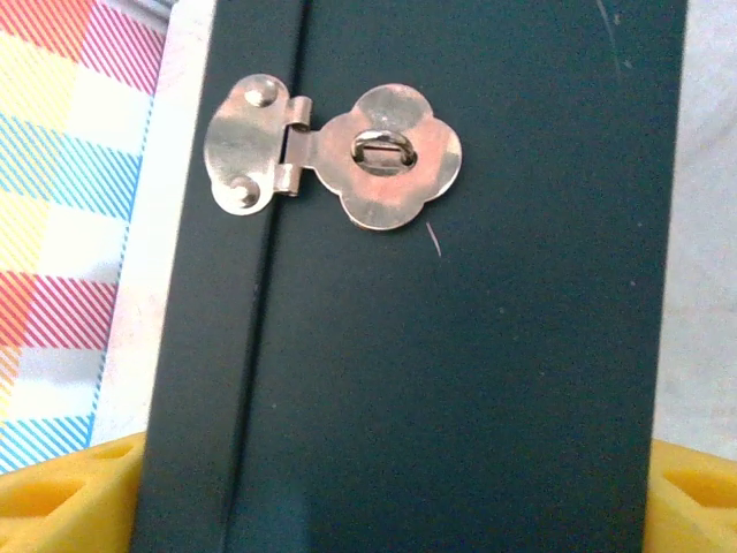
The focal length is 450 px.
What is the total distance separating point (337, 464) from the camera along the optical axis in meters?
0.075

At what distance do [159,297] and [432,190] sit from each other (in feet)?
1.400

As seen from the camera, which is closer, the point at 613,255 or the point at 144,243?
the point at 613,255

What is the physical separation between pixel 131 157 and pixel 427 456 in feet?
2.073

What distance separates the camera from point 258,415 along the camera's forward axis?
78 millimetres

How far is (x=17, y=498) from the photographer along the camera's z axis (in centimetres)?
6.8

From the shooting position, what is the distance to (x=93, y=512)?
2.50 inches

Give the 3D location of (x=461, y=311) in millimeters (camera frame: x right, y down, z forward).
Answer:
(16, 5, 74)

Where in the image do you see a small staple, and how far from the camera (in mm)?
[384, 148], 77 mm

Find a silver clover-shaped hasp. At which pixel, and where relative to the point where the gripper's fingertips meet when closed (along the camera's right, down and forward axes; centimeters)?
(346, 156), offset (-0.4, -5.6, -1.7)

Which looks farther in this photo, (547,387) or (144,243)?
(144,243)

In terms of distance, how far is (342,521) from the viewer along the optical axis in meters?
0.074

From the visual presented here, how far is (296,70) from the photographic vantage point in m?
0.082

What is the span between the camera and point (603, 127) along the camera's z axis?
0.071 meters

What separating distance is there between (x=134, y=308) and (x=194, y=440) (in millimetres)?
467

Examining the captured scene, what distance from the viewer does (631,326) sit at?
0.222 feet

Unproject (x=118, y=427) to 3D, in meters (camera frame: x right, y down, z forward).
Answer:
(-0.258, 0.158, 0.473)
